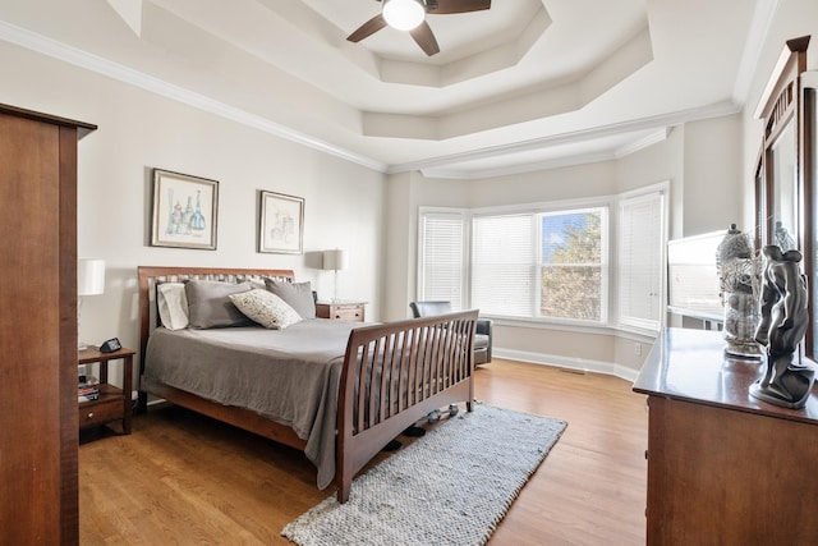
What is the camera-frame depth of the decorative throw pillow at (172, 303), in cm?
319.5
